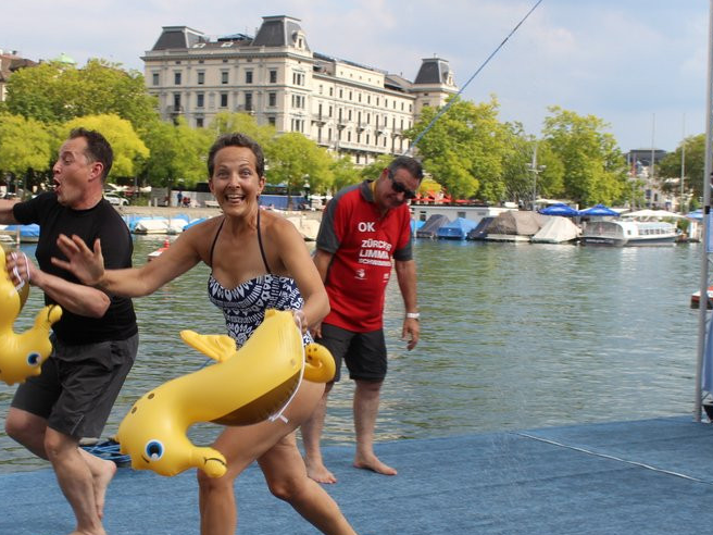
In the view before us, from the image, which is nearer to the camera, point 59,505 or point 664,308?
point 59,505

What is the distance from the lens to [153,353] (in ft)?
60.0

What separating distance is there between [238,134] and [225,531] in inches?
65.0

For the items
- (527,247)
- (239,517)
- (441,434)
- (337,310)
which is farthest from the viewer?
(527,247)

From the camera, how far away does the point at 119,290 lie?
14.2 feet

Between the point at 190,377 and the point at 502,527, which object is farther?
the point at 502,527

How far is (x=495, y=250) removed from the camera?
6783 centimetres

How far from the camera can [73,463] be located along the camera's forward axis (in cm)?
492

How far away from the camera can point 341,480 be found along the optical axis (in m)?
6.70

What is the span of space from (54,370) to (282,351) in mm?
1786

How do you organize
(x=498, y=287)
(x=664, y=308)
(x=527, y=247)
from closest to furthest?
(x=664, y=308), (x=498, y=287), (x=527, y=247)

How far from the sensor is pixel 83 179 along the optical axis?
15.9 feet

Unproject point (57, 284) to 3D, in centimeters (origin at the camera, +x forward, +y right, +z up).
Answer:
(423, -127, -7)

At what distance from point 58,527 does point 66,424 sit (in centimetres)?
85

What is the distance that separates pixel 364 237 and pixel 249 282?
263 centimetres

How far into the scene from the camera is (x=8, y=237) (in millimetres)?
50789

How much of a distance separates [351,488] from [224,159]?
9.91ft

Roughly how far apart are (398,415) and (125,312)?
8667 millimetres

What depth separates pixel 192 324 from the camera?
2276cm

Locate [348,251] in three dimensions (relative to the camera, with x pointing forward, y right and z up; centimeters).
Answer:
(687, -6, 11)

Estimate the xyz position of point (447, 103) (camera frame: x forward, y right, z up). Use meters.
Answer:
(6.66, 0.58, 1.06)

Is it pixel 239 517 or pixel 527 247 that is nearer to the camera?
pixel 239 517

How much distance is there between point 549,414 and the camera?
13837mm
